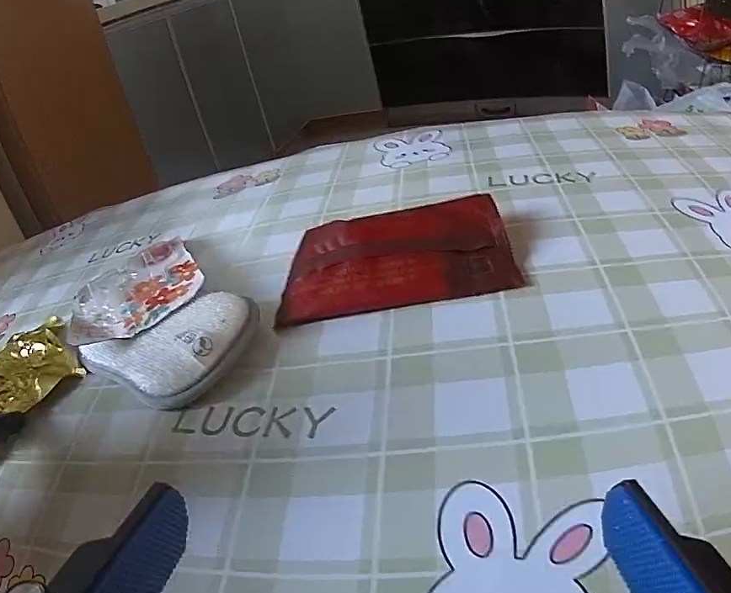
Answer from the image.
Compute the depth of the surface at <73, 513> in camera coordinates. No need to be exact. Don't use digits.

Two hundred thirty-six millimetres.

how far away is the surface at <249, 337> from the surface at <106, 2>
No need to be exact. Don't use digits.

One thousand nine hundred eighty-two millimetres.

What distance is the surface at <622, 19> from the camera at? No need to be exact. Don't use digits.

One thousand five hundred seventeen millimetres.

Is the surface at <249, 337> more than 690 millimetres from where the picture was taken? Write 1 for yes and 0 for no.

0

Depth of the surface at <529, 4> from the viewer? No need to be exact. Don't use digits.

One thousand six hundred forty-five millimetres.

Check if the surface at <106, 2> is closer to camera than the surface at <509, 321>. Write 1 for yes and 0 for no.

0

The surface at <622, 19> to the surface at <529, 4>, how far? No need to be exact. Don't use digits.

Three hundred fifty millimetres.

